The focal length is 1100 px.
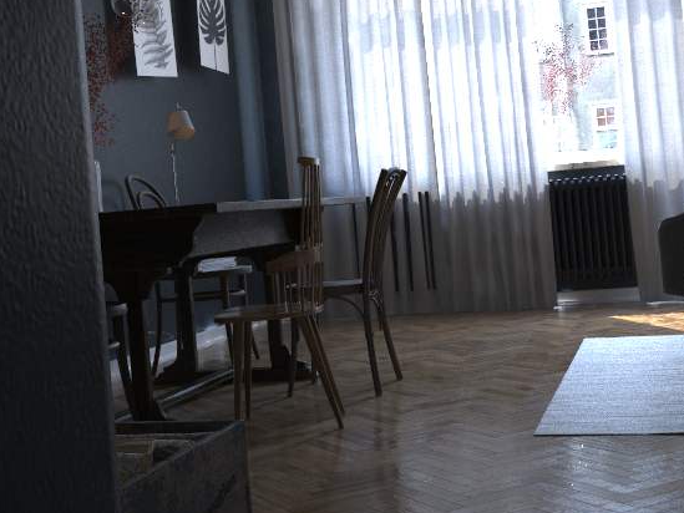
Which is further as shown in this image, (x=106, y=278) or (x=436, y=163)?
(x=436, y=163)

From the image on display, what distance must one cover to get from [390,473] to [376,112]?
164 inches

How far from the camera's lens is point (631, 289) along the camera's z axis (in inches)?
258

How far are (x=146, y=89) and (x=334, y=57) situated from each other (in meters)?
1.63

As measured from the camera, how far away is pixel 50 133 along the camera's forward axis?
4.03 ft

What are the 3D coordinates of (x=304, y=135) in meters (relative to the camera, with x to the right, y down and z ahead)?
(-0.24, -0.77, 6.92)

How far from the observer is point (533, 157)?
646cm

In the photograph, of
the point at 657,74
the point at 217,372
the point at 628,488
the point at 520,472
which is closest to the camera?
the point at 628,488

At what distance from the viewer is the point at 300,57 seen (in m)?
6.90

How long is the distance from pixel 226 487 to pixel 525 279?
16.0ft

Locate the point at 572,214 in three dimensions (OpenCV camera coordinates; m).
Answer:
(1.34, -0.25, 6.48)

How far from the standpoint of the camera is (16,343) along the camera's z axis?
3.75 ft

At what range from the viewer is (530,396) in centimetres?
375

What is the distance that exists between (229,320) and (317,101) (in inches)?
144

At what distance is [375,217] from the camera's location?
4.03 metres

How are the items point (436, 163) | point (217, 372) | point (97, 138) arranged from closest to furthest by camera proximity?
point (217, 372)
point (97, 138)
point (436, 163)

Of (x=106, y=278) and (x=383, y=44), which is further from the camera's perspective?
(x=383, y=44)

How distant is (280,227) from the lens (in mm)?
4344

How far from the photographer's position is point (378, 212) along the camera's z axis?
405 centimetres

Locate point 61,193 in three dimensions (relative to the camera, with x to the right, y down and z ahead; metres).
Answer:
(-0.32, -0.07, 1.24)

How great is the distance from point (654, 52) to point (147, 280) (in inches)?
154

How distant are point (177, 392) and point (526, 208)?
10.1ft

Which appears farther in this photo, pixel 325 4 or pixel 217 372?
pixel 325 4
